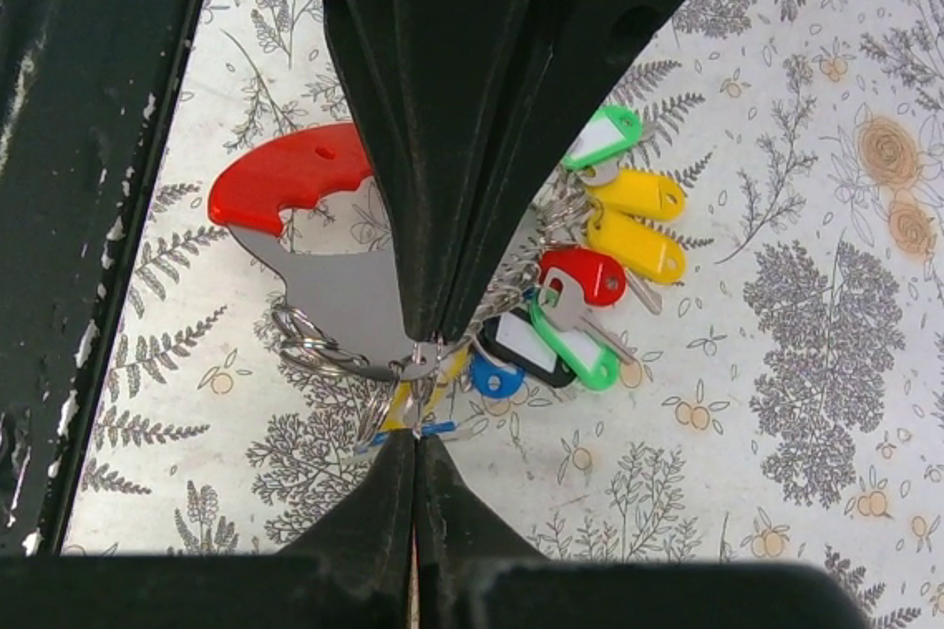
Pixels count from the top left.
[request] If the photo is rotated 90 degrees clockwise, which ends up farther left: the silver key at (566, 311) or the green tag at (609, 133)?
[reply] the silver key
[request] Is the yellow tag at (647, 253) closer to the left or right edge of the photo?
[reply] right
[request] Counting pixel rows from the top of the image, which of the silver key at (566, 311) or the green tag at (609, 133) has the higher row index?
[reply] the silver key
